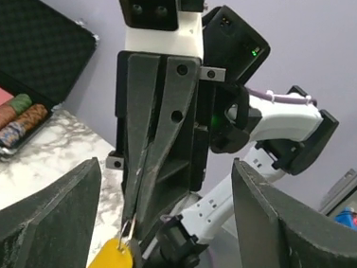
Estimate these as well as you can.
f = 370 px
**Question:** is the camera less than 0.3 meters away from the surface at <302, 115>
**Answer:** No.

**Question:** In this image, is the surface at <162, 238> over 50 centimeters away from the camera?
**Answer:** Yes.

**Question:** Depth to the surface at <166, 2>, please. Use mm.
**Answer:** Close to 248 millimeters.

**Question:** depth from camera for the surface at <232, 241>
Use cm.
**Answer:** 95.1 centimeters.

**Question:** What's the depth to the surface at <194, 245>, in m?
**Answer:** Maybe 0.648 meters.

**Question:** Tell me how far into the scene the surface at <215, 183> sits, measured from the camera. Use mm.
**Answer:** I'd say 981 millimeters.

